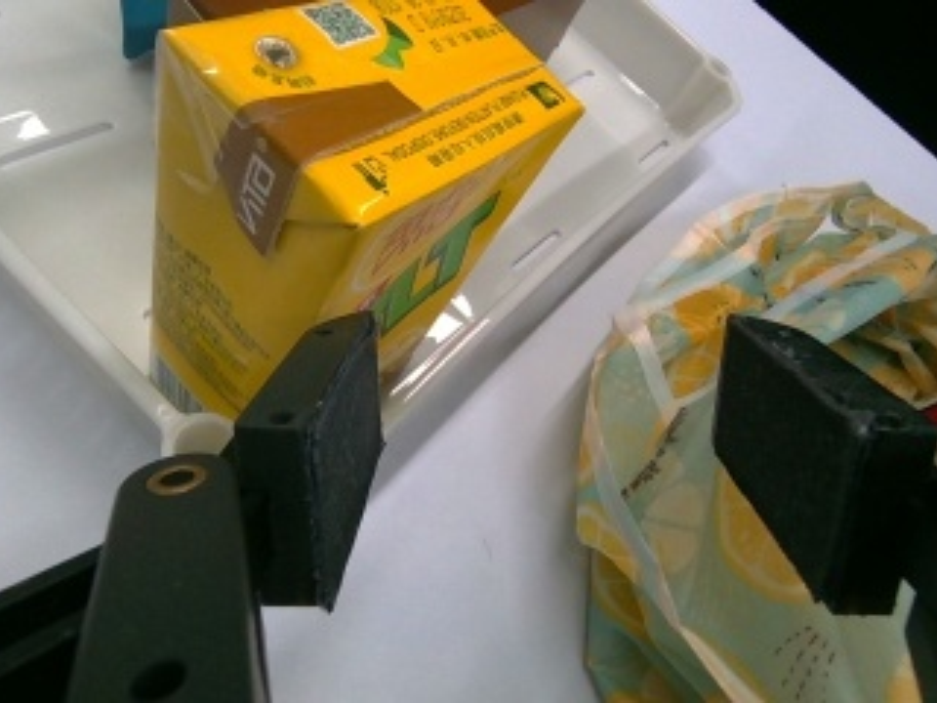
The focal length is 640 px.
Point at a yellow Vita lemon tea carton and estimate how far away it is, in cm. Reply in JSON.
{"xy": [364, 130], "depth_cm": 9.5}
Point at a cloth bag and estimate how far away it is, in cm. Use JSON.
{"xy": [733, 596], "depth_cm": 15.5}
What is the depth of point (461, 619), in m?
0.17
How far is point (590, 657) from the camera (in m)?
0.18
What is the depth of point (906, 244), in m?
0.23
